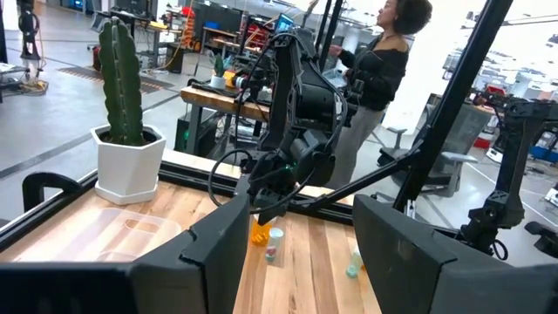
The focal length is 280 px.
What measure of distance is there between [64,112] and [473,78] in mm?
3703

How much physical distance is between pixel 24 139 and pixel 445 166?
3.500 metres

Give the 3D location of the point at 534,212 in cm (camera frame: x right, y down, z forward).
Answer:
(329.0, 68.7, 361.4)

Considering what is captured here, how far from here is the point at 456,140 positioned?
2389mm

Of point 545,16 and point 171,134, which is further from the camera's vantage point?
point 545,16

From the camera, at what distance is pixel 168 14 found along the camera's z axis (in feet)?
15.720

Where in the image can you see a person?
(377,74)

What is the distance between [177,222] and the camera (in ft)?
1.942

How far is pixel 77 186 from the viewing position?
574 mm

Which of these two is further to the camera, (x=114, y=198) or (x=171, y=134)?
(x=171, y=134)

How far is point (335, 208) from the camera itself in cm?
76.5

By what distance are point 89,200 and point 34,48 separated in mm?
4220

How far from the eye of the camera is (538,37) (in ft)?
13.435

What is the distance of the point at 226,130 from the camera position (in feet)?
9.260

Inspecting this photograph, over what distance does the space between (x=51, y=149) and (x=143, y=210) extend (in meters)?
2.363

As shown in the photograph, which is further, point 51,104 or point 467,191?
point 467,191

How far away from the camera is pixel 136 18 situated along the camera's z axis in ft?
15.738

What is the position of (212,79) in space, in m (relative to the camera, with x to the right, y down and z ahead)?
(-0.476, -0.552, 1.958)
